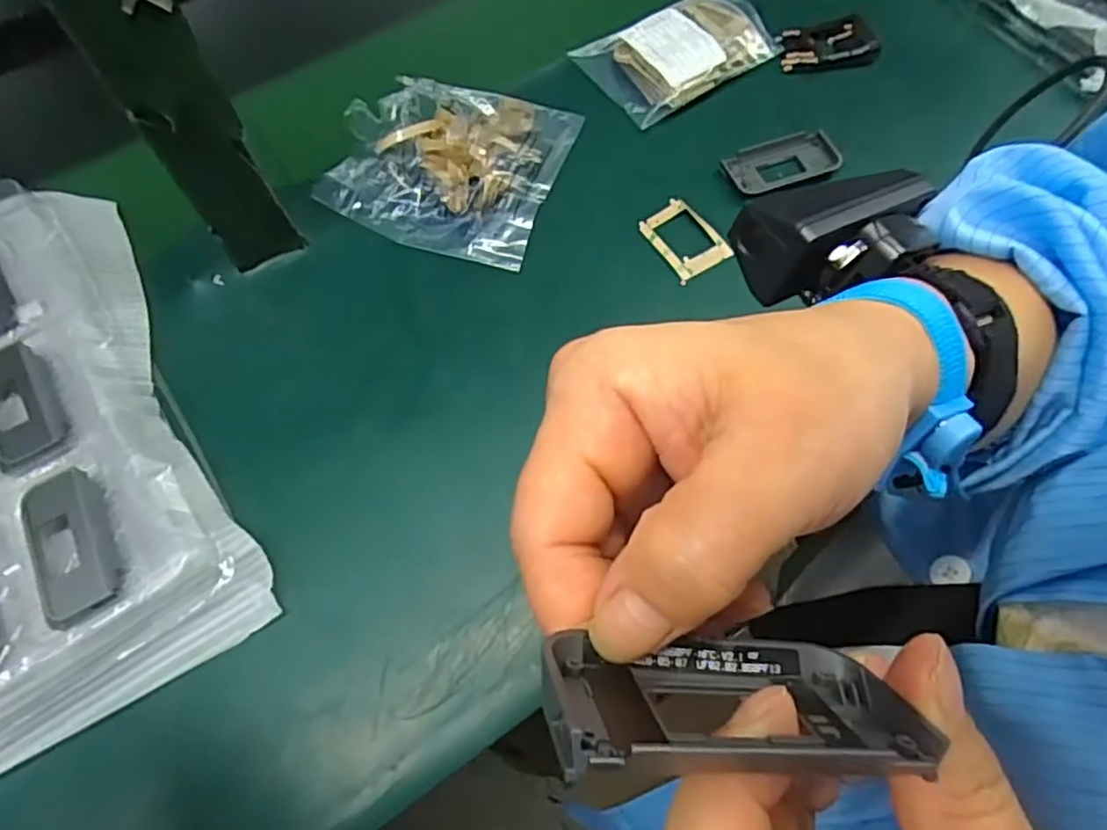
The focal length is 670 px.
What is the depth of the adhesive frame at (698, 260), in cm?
42.8
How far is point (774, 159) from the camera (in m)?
0.45
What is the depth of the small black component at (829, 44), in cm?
49.8
